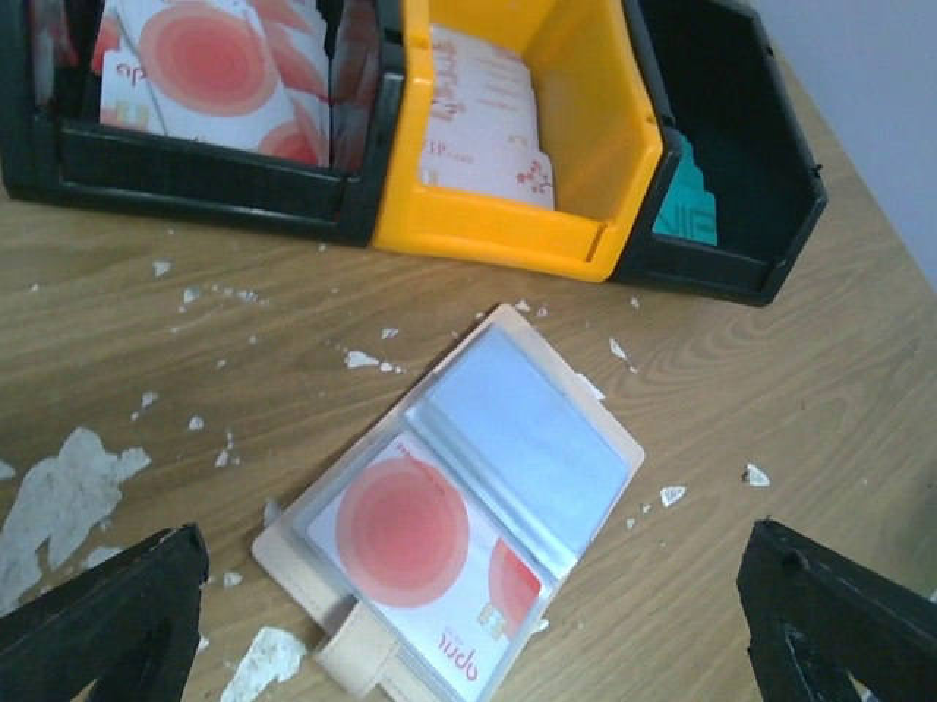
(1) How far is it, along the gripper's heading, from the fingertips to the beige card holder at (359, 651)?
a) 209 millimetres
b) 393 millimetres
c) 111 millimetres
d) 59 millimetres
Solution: d
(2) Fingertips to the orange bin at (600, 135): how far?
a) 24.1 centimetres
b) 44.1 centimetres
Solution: a
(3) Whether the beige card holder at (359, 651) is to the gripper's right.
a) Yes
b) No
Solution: b
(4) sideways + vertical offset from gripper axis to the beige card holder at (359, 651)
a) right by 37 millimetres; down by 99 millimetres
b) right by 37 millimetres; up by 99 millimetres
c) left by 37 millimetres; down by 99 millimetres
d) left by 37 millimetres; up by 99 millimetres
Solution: c
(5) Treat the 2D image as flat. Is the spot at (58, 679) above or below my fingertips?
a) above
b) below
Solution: b
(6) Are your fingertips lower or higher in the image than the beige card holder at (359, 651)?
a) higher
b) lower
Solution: a
